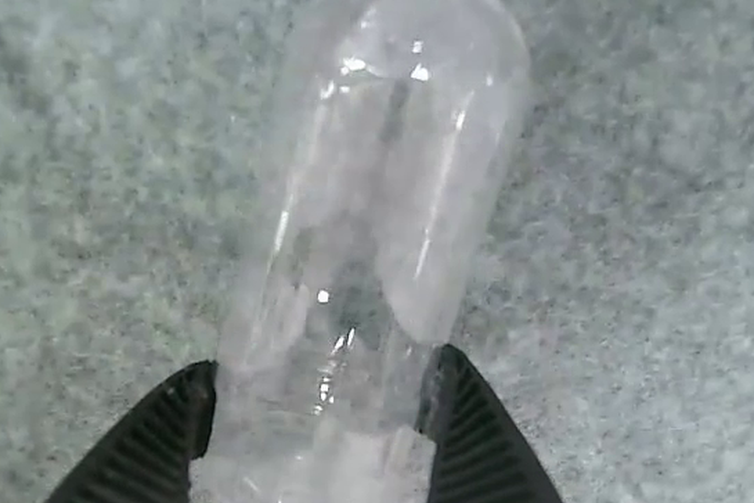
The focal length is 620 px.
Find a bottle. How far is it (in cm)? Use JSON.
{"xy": [403, 86], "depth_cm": 11.4}
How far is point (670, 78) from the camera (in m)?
0.13
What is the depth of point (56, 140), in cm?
12.2
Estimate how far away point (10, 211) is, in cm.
12.5
